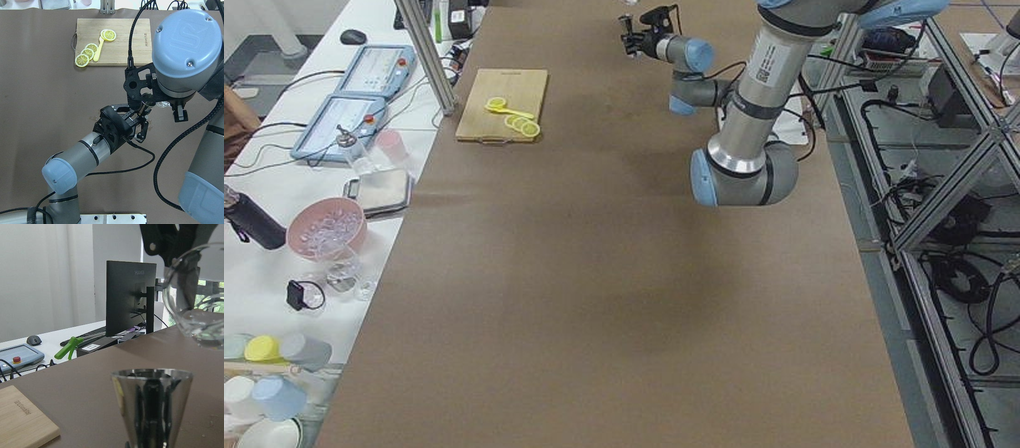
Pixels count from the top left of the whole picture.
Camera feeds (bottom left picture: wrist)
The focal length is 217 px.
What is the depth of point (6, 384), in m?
0.609
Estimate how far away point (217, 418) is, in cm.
49.0
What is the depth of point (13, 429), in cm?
42.2
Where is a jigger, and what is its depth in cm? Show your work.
Position in the image: (151, 406)
Opposite edges: (119, 408), (184, 408)
Apparent size = 184 − 119 = 65 px
Physical size ≈ 4.3 cm
Depth = focal length × physical size / apparent size = 217 × 4.3 / 65 = 14.4 cm
